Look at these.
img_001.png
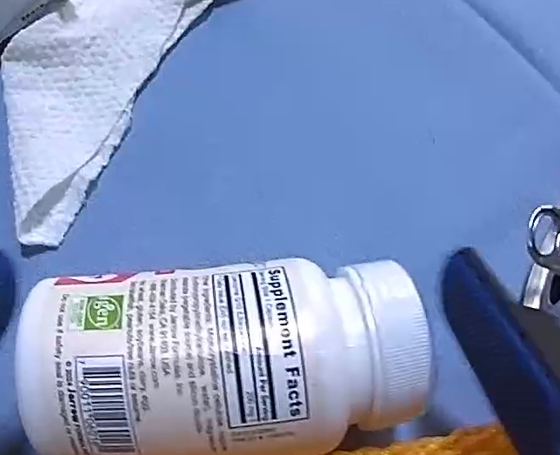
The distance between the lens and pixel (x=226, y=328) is 10 centimeters.
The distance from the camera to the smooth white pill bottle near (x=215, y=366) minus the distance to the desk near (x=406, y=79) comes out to -9 centimeters.
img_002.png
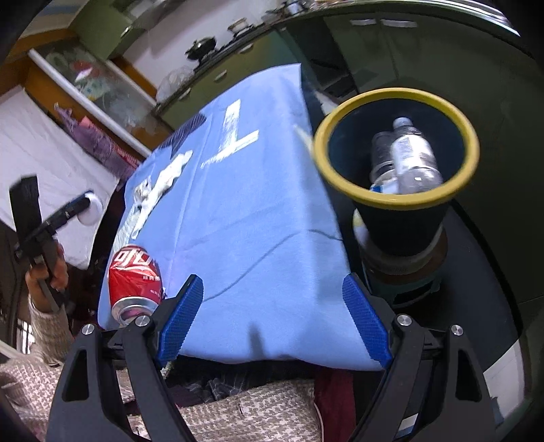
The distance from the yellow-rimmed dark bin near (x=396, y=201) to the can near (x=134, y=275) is 31 centimeters.
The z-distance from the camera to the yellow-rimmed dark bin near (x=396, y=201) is 18 centimeters.
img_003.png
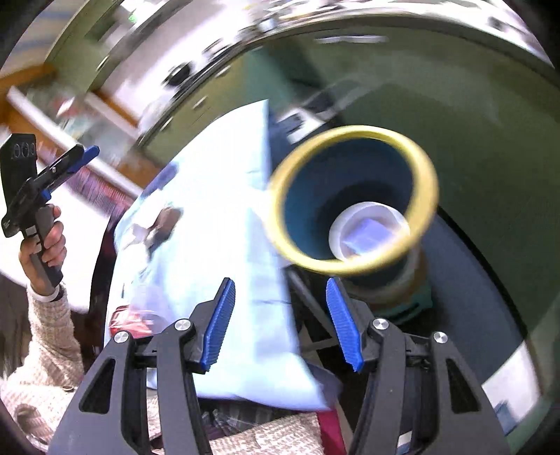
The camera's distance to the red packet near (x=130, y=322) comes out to 25 centimeters.
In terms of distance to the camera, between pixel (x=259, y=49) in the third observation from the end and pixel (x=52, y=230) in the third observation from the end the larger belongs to pixel (x=259, y=49) in the third observation from the end.
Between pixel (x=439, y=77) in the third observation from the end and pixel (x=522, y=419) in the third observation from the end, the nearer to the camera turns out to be pixel (x=522, y=419) in the third observation from the end.
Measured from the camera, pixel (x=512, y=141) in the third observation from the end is 18 centimeters away.
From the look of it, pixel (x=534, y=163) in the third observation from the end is 17 centimeters from the camera.
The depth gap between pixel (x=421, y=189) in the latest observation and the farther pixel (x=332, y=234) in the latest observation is 20 centimeters.
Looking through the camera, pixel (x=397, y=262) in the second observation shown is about 37 centimeters away.
